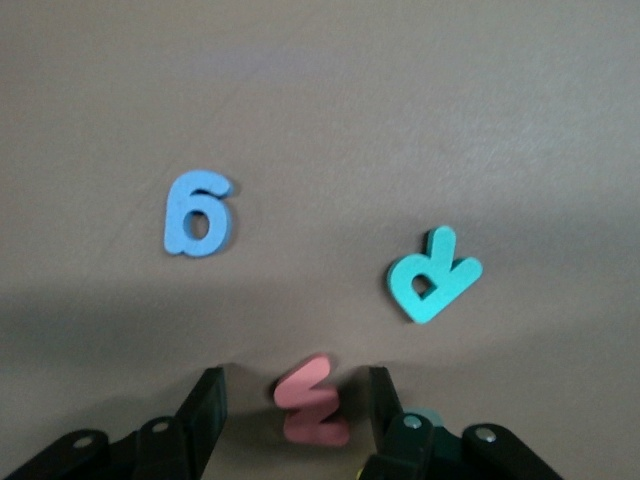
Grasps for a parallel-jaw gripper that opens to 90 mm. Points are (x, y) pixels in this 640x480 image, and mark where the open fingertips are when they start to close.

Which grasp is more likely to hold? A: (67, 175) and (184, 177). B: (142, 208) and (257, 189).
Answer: B

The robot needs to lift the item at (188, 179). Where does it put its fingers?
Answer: [[143, 209], [260, 219]]

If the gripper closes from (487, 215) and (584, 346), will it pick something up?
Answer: No

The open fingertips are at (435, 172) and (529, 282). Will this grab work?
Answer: No

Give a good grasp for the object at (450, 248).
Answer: [[390, 228], [466, 318]]

